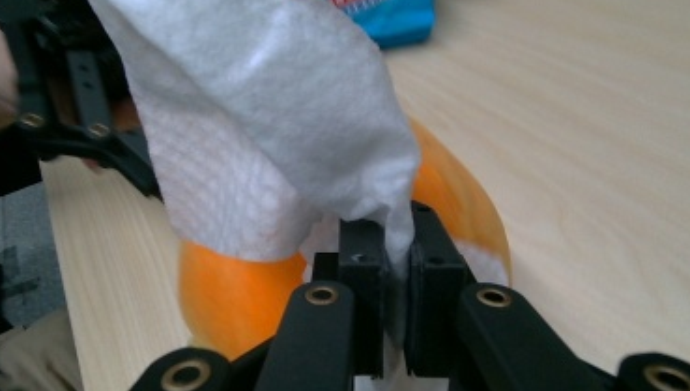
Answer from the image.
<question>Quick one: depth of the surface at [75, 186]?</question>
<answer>About 0.314m</answer>
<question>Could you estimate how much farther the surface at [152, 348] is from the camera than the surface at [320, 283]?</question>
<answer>About 0.137m</answer>
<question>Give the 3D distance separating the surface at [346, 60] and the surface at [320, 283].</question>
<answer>About 0.043m</answer>
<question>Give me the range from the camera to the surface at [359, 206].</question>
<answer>About 0.090m</answer>
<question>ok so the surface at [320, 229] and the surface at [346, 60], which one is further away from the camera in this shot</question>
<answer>The surface at [320, 229]</answer>
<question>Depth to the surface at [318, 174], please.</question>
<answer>About 0.086m</answer>
